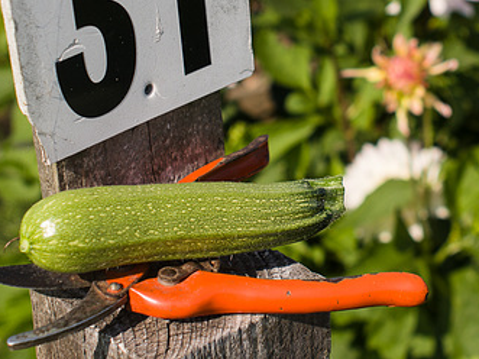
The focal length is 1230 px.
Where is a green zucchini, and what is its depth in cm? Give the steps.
Location: (172, 220)
Edge pixels: (22, 235), (343, 206)
Span in pixels = sqrt((343 - 22)^2 + (235 - 206)^2) = 322 px
True span: about 14.7 cm
Distance from the camera = focal length * true span / span in pixels = 1230 * 14.7 / 322 = 56.2 cm
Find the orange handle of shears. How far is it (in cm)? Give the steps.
Location: (274, 294)
Edge pixels: (129, 303), (427, 288)
Span in pixels = sqrt((427 - 129)^2 + (303 - 288)^2) = 298 px
True span: about 13.4 cm
Distance from the camera = focal length * true span / span in pixels = 1230 * 13.4 / 298 = 55.3 cm
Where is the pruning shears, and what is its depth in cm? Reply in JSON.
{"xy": [203, 280], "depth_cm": 56.0}
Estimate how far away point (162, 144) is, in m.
0.60
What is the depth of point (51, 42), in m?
0.53
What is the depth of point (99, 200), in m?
0.55
